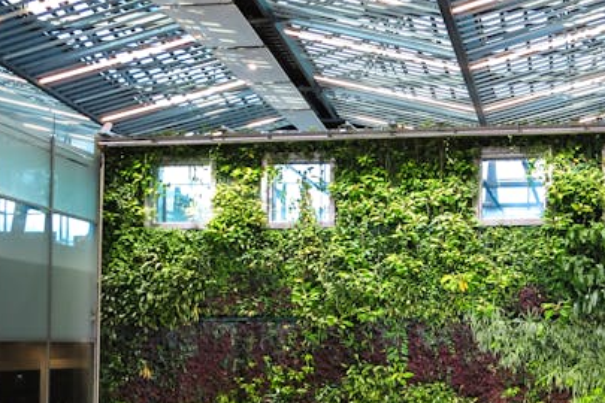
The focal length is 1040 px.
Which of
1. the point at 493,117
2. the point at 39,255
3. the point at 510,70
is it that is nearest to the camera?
the point at 39,255

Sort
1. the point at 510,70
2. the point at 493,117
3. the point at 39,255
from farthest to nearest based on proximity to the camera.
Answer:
the point at 493,117
the point at 510,70
the point at 39,255

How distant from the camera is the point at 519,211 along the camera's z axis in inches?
429

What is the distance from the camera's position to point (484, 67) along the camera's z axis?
488 inches

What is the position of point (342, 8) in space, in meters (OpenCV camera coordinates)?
(0.40, -1.91, 10.29)

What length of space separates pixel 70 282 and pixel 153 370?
4.45 ft

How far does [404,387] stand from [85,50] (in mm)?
5031

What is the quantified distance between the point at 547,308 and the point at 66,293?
5054mm

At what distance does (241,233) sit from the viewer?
11.5m

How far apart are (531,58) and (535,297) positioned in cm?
315

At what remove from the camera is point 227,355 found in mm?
11467

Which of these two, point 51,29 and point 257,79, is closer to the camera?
point 51,29

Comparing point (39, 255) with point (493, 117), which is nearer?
point (39, 255)

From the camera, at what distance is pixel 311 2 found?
1015 centimetres

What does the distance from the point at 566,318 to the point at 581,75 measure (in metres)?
4.20

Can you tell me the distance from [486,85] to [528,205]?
2948 millimetres

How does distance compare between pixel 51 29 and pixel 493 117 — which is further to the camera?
pixel 493 117

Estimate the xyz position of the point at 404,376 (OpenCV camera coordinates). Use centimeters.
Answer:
(107, 185, 1090)

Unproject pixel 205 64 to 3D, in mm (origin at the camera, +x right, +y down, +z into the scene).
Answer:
(-1175, -1661, 12746)

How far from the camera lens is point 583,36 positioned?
1144cm

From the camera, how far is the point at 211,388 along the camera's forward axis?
11.5 meters

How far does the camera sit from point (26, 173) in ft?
34.0

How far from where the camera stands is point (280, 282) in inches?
448
